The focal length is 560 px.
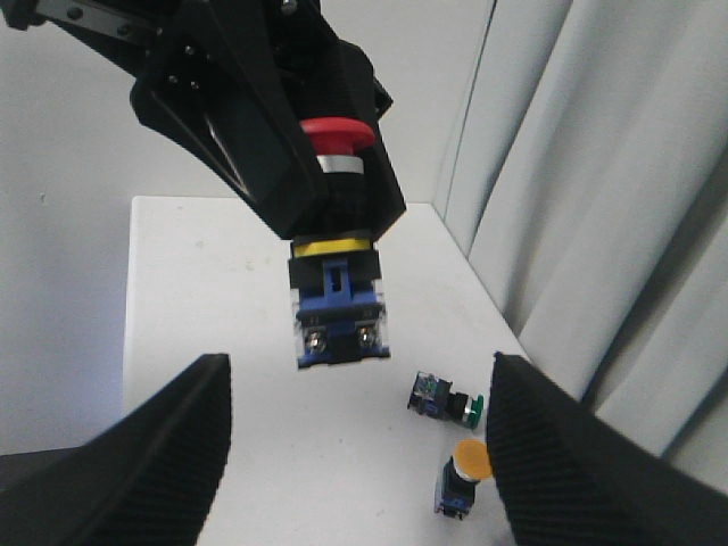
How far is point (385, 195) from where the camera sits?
0.192 metres

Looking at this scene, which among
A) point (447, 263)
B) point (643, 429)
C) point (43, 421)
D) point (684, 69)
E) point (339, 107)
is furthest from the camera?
point (43, 421)

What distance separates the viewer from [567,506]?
3.16 inches

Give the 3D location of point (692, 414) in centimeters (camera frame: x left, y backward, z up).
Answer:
(-29.4, -50.0, -13.7)

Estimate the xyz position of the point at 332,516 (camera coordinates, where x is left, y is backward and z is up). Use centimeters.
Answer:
(2.5, -50.9, -23.2)

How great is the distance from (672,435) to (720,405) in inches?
2.00

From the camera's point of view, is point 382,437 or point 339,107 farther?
point 382,437

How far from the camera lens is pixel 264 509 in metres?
0.501

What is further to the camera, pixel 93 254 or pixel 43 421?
pixel 43 421

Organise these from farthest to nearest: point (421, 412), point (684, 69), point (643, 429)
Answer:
point (421, 412) → point (643, 429) → point (684, 69)

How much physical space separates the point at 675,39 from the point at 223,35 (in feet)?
1.577

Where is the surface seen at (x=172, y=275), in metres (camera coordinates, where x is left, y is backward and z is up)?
(0.234, -0.699, -0.020)

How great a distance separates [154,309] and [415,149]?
1.509 ft

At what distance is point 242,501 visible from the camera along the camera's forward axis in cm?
50.3

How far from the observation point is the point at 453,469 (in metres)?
0.511

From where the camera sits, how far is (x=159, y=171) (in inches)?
31.12

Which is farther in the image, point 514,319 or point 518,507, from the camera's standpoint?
point 514,319

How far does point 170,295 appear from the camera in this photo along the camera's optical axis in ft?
2.211

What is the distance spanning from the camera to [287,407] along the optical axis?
58.8 centimetres

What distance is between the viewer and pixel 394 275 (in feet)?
2.596

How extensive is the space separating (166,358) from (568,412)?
575 mm

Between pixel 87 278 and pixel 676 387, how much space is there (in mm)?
796

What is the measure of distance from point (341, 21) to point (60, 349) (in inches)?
27.62
